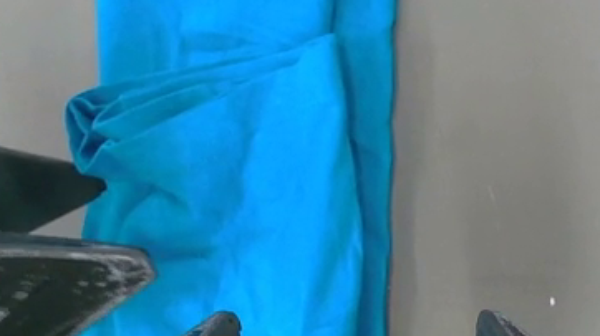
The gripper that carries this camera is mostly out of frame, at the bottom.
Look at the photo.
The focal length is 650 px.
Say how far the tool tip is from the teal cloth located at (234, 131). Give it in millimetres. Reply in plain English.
The teal cloth located at (234, 131) sits 144 mm from the gripper's fingertips.

